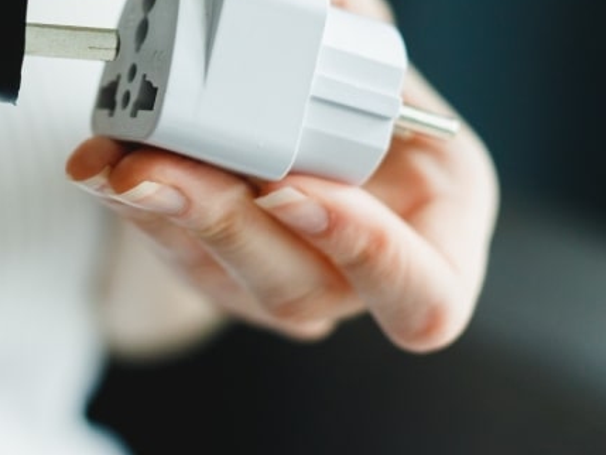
1. From where this photo was taken, how far away is the universal outlet adapter seen at (x=253, y=74), in inches?
approx. 12.7 inches
